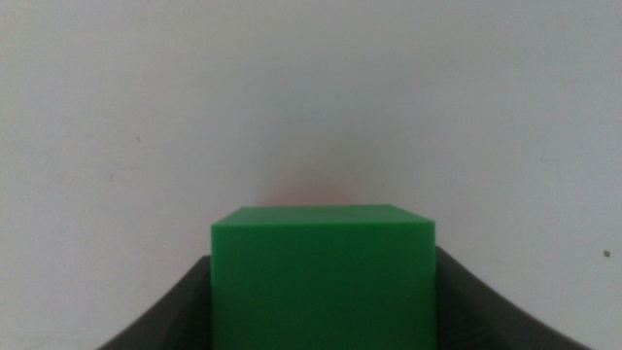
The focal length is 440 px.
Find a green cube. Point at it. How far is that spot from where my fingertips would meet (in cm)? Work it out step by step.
Where the fingertips would meet: at (325, 289), depth ≈ 11.9 cm
Green cube: at (325, 268), depth ≈ 10.7 cm
Ahead = object depth - fingertip depth = 10.7 - 11.9 = -1.2 cm
Right of the fingertips ≈ 0.0 cm
Down from the fingertips ≈ -0.8 cm
Total distance = √(ahead² + right² + down²) = √((-1.2)² + 0.0² + (-0.8)²) = 1.4 cm
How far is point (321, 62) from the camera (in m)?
0.210
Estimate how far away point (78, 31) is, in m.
0.201
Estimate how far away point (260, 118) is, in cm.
20.5
